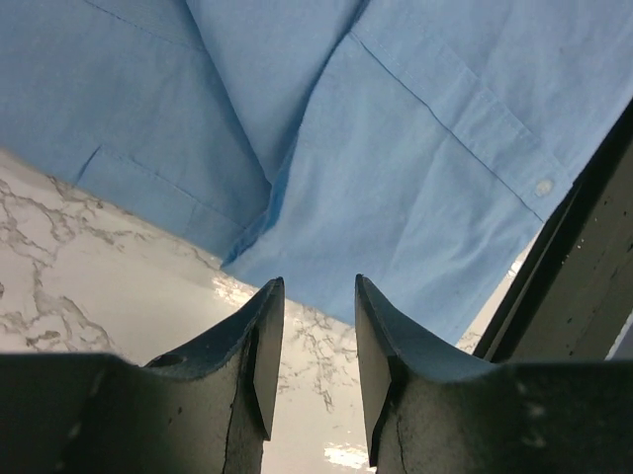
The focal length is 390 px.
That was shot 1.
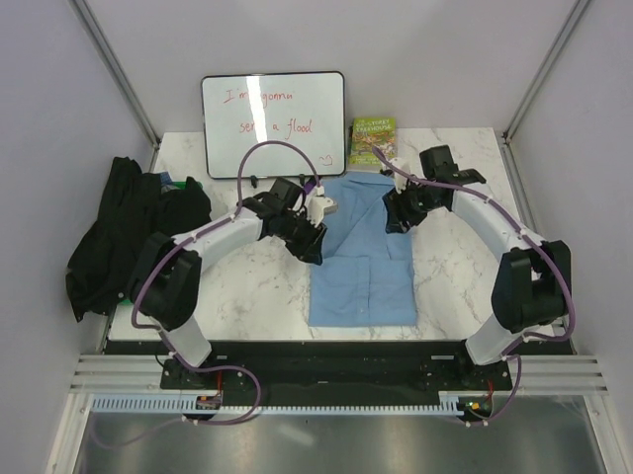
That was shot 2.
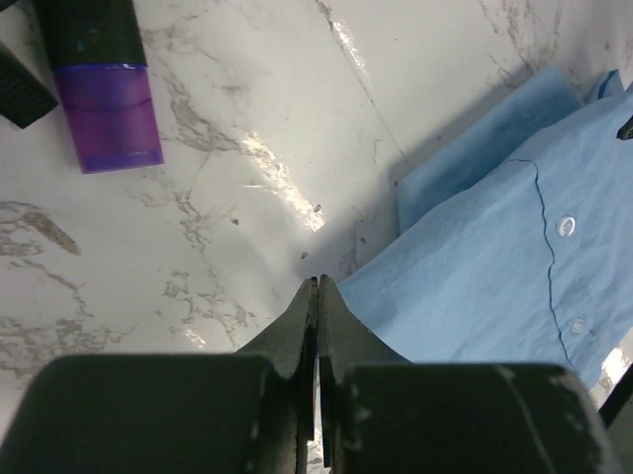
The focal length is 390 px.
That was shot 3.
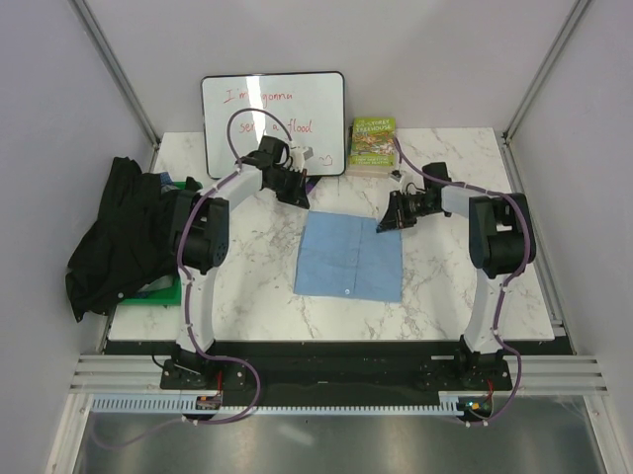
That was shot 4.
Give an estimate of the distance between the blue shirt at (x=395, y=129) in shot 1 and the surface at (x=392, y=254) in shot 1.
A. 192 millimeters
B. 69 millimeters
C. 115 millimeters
B

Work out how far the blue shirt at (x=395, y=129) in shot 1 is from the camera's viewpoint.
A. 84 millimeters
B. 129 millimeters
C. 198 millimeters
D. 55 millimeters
C

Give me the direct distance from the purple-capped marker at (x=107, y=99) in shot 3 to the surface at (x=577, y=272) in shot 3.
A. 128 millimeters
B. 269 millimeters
B

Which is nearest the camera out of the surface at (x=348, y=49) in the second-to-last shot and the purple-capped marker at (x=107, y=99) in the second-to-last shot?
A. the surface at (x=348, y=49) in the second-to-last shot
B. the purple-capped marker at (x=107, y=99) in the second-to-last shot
B

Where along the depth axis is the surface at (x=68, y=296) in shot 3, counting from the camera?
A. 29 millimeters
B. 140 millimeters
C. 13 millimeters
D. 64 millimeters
B

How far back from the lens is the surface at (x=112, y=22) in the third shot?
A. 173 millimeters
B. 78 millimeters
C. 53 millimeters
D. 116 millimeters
D

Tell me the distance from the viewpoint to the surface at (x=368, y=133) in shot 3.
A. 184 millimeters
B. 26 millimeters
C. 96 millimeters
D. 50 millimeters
A

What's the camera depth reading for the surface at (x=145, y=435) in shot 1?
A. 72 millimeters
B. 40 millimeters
B

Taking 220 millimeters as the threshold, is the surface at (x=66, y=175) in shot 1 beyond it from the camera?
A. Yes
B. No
B

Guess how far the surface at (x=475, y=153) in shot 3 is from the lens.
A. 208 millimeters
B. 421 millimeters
A

